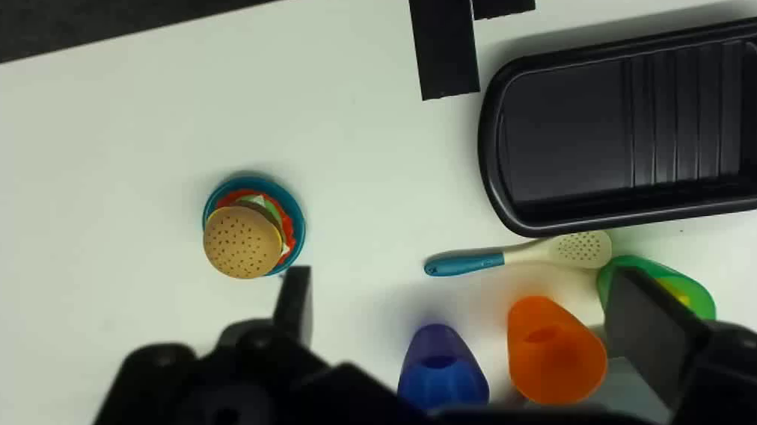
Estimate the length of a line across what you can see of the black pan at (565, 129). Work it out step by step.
Physical size ≈ 15.4 cm
Edge pixels: (632, 39), (663, 221)
Size in the image = √((663 - 632)² + (221 - 39)²) = 185 px
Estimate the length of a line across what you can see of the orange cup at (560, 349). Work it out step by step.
Physical size ≈ 7.7 cm
Edge pixels: (507, 351), (605, 348)
Size in the image = √((605 - 507)² + (351 - 348)²) = 98 px
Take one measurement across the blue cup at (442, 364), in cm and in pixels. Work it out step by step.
Physical size ≈ 6.6 cm
Edge pixels: (401, 370), (476, 361)
Size in the image = √((476 - 401)² + (370 - 361)²) = 76 px
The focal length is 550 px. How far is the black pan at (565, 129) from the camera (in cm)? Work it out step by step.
Distance = focal length · physical size / size in the image = 550 · 15.4 / 185 = 45.8 cm
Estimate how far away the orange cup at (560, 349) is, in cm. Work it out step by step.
Distance = focal length · physical size / size in the image = 550 · 7.7 / 98 = 43.2 cm
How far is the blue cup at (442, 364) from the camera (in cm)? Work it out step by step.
Distance = focal length · physical size / size in the image = 550 · 6.6 / 76 = 47.8 cm
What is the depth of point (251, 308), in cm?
55.9
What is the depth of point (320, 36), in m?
0.474
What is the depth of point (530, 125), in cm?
47.5
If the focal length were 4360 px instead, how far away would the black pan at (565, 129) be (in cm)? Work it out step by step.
Distance = focal length · physical size / size in the image = 4360 · 15.4 / 185 = 362.9 cm
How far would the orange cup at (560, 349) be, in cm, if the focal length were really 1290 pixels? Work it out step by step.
Distance = focal length · physical size / size in the image = 1290 · 7.7 / 98 = 101.4 cm
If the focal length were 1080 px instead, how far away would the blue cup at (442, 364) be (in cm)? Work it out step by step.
Distance = focal length · physical size / size in the image = 1080 · 6.6 / 76 = 93.8 cm
